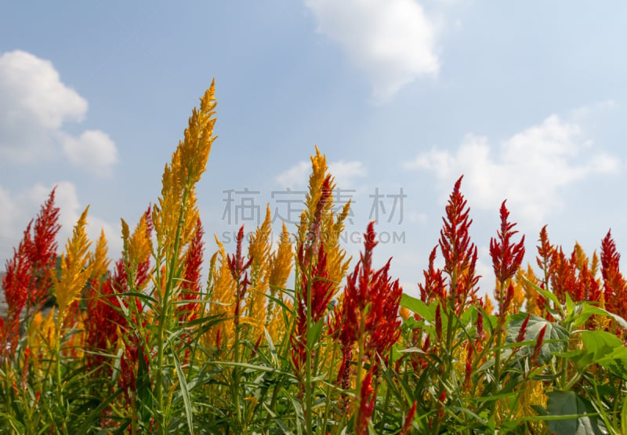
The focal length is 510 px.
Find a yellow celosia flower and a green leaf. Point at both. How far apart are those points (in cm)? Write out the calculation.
Yellow celosia flower: pixel (185, 181), depth ≈ 66.7 cm
Green leaf: pixel (534, 332), depth ≈ 63.0 cm
Offset across the image ≈ 48.3 cm
Depth offset = 66.7 − 63.0 = 3.7 cm
Distance = √(offset across the image² + depth offset²) = √(48.3² + 3.7²) = 48.4 cm
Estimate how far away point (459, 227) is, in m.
0.545
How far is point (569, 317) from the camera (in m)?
0.684
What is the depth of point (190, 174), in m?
0.658
